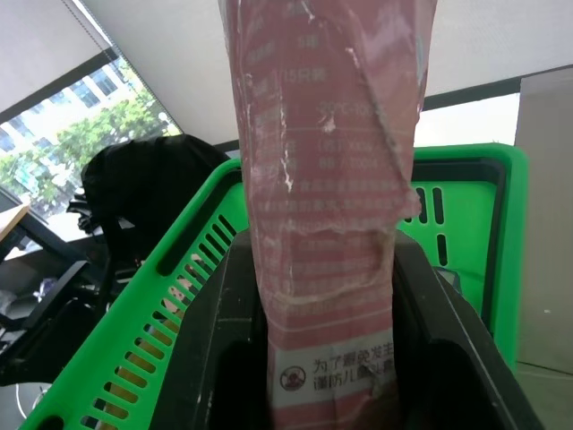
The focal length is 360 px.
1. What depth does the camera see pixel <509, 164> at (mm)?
The camera is 239 mm from pixel <509, 164>.
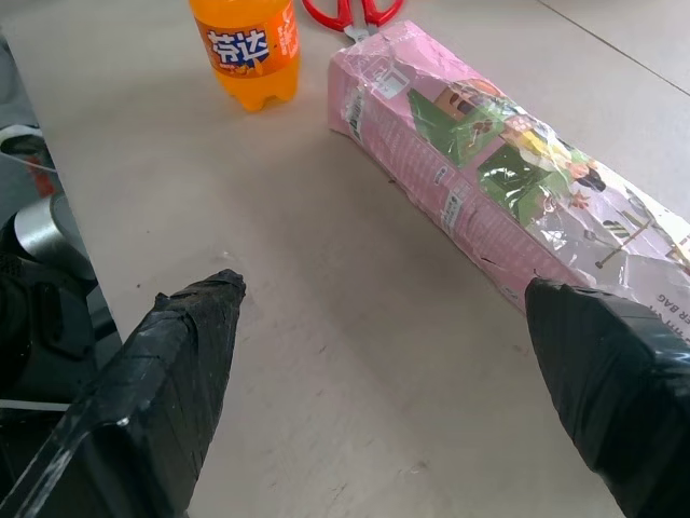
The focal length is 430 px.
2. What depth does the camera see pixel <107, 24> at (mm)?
The camera is 360 mm from pixel <107, 24>.
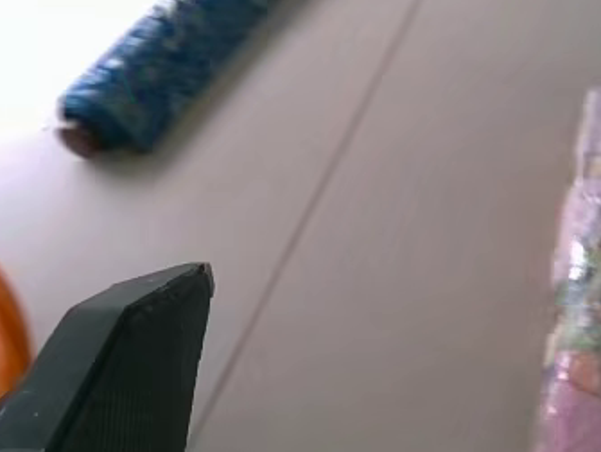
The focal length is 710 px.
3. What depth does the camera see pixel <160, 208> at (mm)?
The camera is 357 mm from pixel <160, 208>.
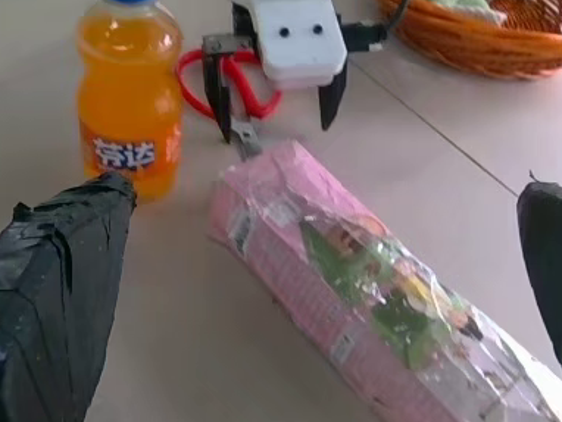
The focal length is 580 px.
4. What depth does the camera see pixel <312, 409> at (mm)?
The camera is 301 mm from pixel <312, 409>.
